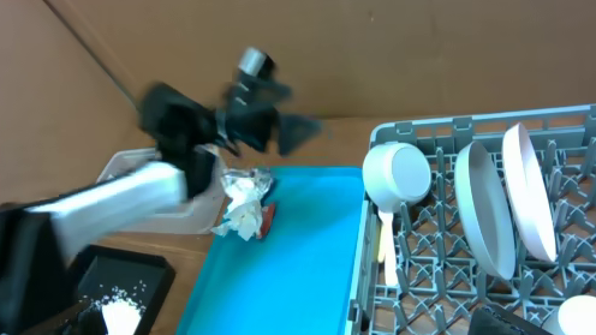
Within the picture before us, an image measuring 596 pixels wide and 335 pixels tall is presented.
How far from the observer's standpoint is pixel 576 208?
1.890 ft

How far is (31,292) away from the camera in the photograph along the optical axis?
365 mm

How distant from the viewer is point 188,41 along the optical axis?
0.878 meters

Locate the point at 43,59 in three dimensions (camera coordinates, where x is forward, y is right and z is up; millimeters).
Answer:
(963, -640, 272)

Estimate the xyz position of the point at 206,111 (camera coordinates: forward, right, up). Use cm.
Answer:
(55.6, -13.2, 8.0)

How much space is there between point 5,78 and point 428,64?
0.931 metres

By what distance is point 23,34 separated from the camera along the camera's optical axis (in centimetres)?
91.8

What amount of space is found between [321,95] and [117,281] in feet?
1.981

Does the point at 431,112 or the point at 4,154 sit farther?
the point at 4,154

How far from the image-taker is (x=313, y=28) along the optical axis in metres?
0.743

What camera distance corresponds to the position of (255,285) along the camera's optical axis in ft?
2.305

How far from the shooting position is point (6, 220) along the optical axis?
1.282 ft

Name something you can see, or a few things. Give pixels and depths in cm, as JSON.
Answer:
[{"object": "table", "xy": [172, 283], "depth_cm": 77.1}]

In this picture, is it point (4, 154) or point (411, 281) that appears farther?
point (4, 154)

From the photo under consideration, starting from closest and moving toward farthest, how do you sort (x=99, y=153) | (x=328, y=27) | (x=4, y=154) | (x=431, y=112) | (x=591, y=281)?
(x=591, y=281)
(x=328, y=27)
(x=431, y=112)
(x=4, y=154)
(x=99, y=153)

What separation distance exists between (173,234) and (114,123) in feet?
1.633

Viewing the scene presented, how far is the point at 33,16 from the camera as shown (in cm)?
93.8

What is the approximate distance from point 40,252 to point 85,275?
1.865 ft
